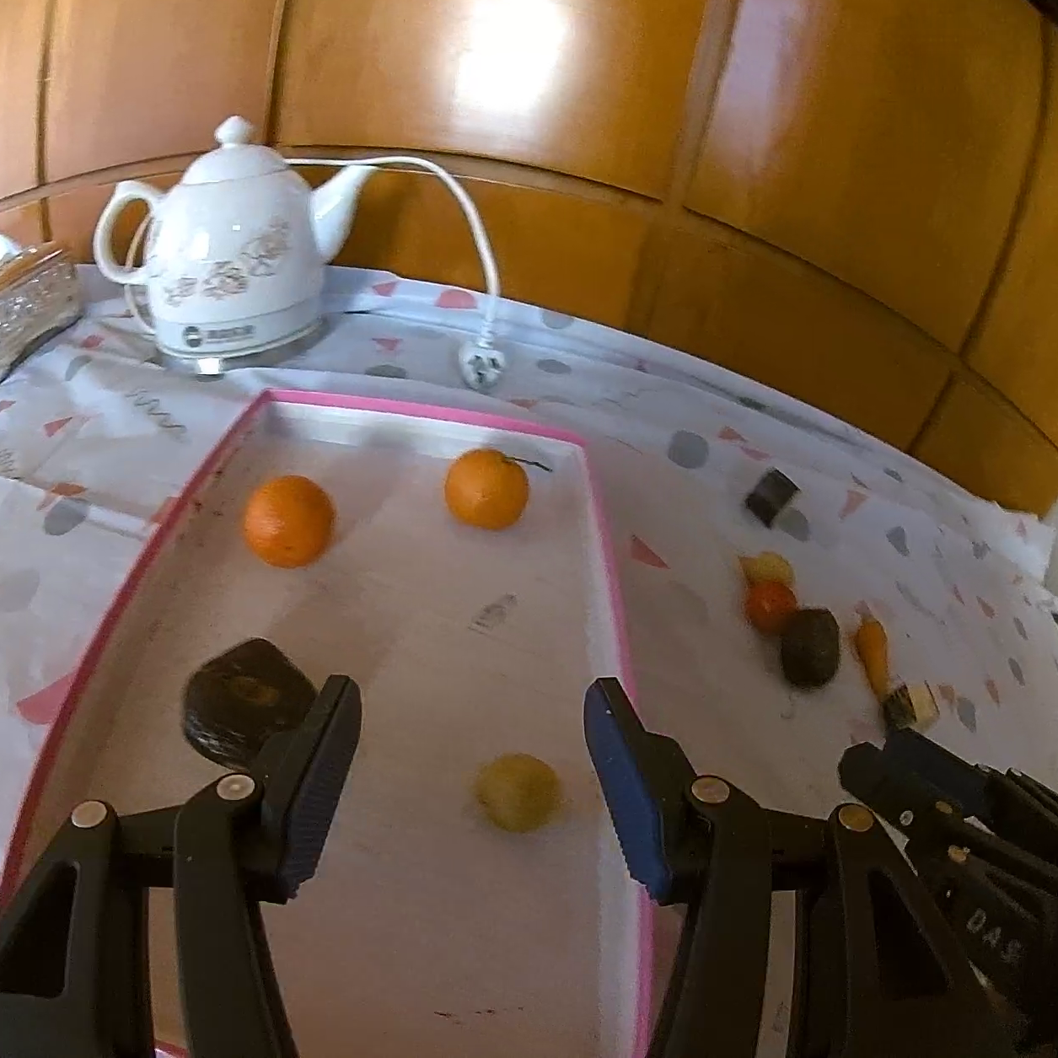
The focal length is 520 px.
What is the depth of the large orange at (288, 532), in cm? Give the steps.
Real size ≈ 3.8 cm
Edge pixels: (288, 475), (288, 566)
Apparent size = 566 - 475 = 91 px
Distance from the camera = focal length · real size / apparent size = 520 · 3.8 / 91 = 21.7 cm
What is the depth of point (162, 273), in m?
0.29
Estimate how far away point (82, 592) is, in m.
0.19
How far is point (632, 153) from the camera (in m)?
0.33
